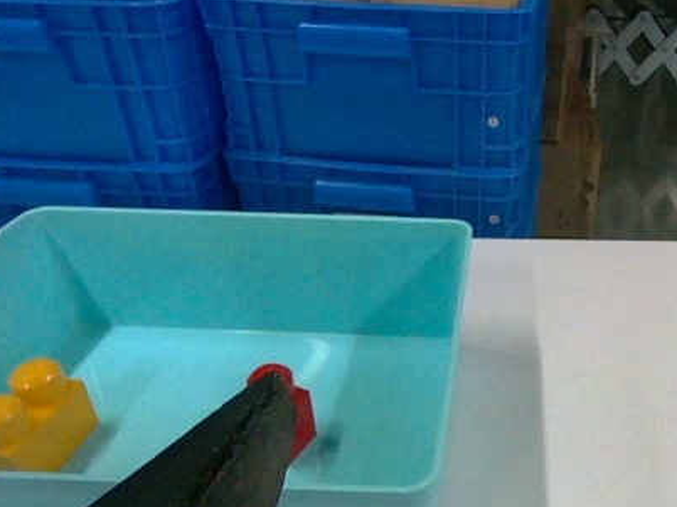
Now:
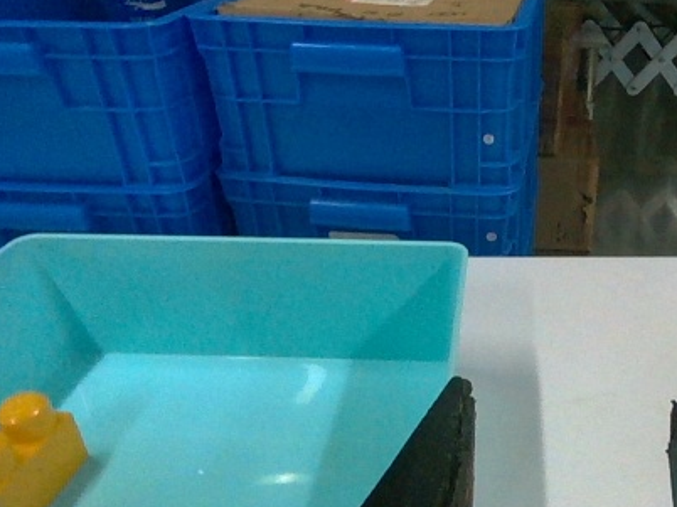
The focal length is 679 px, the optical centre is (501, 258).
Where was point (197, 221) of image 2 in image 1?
[203, 200]
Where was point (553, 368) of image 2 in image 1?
[554, 346]
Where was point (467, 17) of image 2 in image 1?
[473, 1]
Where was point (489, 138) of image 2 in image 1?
[493, 121]
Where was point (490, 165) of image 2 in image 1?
[494, 148]
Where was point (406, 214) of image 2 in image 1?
[410, 196]
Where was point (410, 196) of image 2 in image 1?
[414, 177]
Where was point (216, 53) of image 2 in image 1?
[223, 32]
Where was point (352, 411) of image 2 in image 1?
[357, 385]
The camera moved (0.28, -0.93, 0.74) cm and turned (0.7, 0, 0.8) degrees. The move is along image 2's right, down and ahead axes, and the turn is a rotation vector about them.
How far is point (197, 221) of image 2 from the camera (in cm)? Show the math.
In image 1: (203, 200)
Lens distortion: small
Without the rotation = (203, 200) rotated by (-0.7, 0, -0.8) degrees = (203, 213)
Disparity in y = 213 - 221 = -8 px, too small to triangulate
Depth by eye ~ 69.7 cm
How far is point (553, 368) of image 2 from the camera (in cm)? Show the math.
In image 1: (554, 346)
Lens distortion: small
Without the rotation = (554, 346) rotated by (-0.7, 0, -0.8) degrees = (555, 354)
Disparity in y = 354 - 368 = -14 px
Pixels from centre = 354 - 258 = 96 px
Depth = (focal length * move down - pixels from centre * move ahead) / disparity = (679 * (-0.93) - 96 * 0.74) / (-14) = (-631.47 - 71.04) / (-14) = -702.51 / (-14) = 50.2 cm
